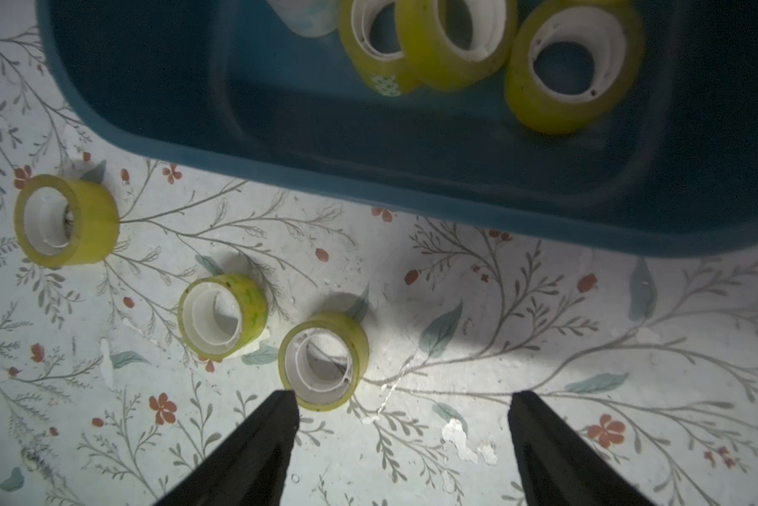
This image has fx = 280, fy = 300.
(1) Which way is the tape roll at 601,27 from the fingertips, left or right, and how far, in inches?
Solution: 3.1 in to the right
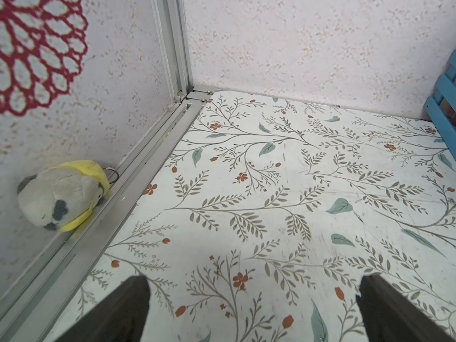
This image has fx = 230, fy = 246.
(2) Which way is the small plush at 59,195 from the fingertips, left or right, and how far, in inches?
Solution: 7.6 in to the left
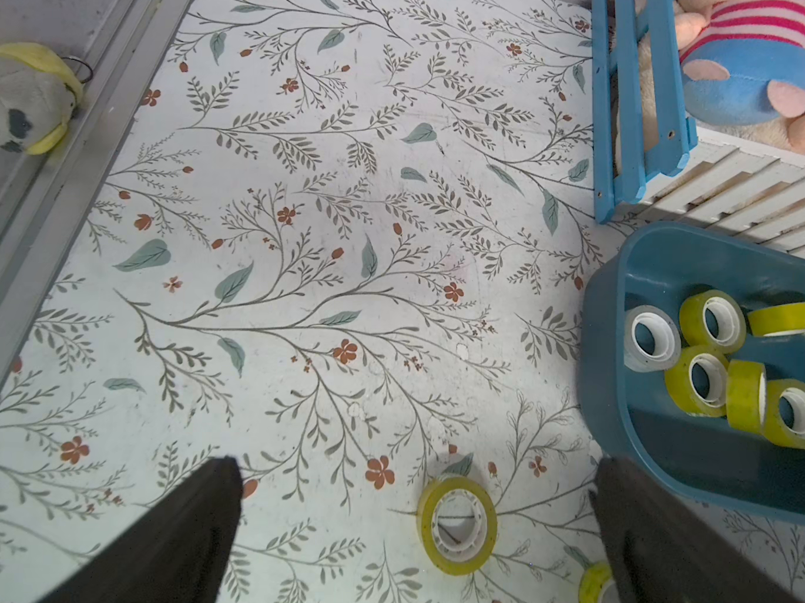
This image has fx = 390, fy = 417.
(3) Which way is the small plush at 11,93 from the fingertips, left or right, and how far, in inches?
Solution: 11.0 in to the left
